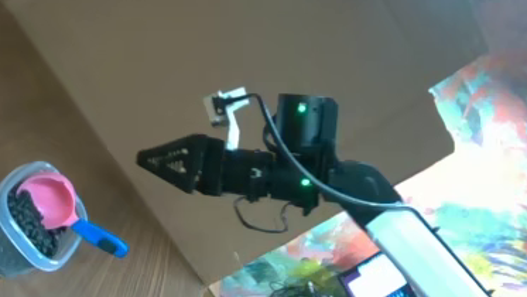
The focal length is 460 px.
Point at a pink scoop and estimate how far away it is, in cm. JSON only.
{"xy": [51, 190], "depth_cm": 58.4}
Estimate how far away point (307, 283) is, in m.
3.078
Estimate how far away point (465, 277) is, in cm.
50.4
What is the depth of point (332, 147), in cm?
52.4
